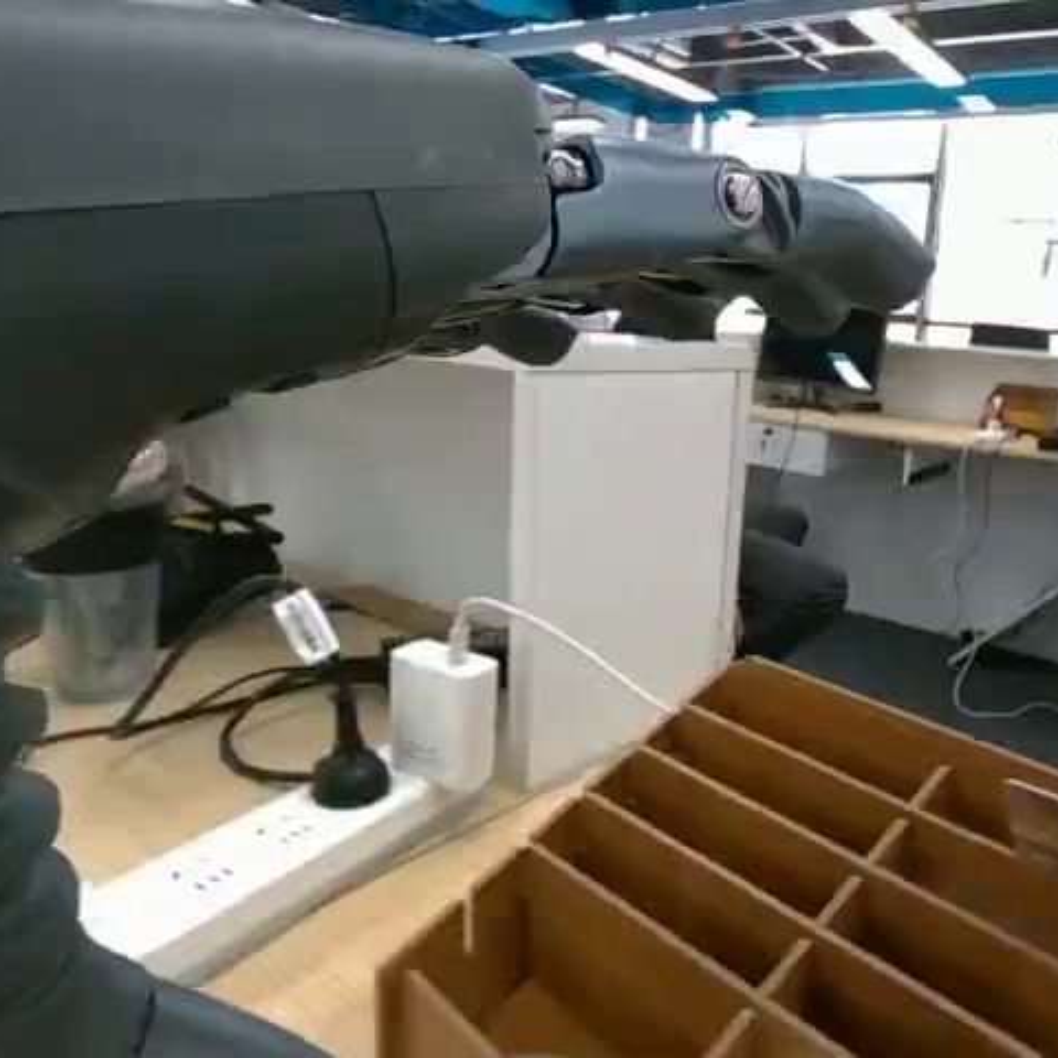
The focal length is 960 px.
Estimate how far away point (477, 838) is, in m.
0.485
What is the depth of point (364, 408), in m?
0.857
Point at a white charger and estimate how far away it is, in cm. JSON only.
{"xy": [444, 684], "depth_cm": 45.9}
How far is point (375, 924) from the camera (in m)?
0.412
